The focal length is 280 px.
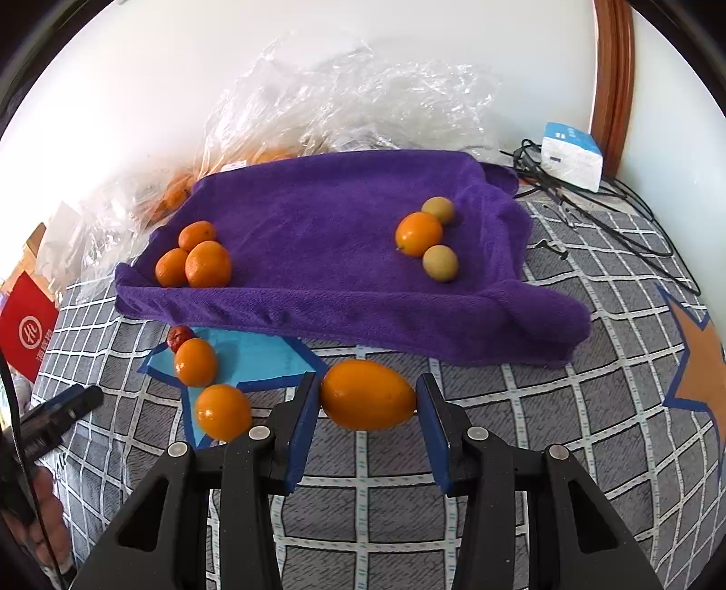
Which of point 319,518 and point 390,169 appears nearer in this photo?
point 319,518

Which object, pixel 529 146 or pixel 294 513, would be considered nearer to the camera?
pixel 294 513

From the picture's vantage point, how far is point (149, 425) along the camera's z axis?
0.143 meters

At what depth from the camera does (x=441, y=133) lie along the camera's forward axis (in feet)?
1.039

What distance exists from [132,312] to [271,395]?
19.0 centimetres

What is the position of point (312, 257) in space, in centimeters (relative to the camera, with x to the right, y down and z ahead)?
(-4.5, -4.2, 21.9)

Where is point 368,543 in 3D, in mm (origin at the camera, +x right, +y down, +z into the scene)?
(0, 112, 100)

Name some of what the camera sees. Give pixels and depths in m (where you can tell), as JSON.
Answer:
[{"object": "small red fruit", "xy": [179, 337], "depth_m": 0.169}, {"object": "oval orange fruit", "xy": [368, 395], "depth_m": 0.107}, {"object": "red box", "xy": [27, 327]}, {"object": "orange star", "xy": [703, 354]}, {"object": "blue star", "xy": [254, 352], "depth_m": 0.176}, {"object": "purple towel", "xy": [327, 245], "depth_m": 0.225}]

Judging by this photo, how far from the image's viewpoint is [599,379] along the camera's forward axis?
0.124 metres

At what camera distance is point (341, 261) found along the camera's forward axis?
212 millimetres

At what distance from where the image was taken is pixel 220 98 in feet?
0.914

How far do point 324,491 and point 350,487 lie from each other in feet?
0.045

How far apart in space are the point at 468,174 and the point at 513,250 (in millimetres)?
109

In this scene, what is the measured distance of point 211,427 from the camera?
0.124 metres

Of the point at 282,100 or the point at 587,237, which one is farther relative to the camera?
the point at 282,100

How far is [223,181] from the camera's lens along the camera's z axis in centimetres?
29.8

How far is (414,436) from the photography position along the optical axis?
0.132 m

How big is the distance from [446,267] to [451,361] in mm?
61
